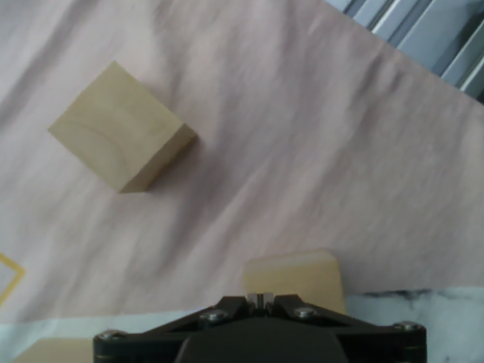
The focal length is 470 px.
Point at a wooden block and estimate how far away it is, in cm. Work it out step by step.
Location: (116, 129)
Edge pixels: (89, 167), (153, 98)
Size in the image = sqrt((153 - 89)^2 + (167 - 98)^2) = 94 px
True size ≈ 5.6 cm
Depth = focal length * true size / size in the image = 470 * 5.6 / 94 = 28.0 cm
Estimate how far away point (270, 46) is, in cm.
34.3
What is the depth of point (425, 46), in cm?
34.5
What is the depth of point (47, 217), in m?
0.335
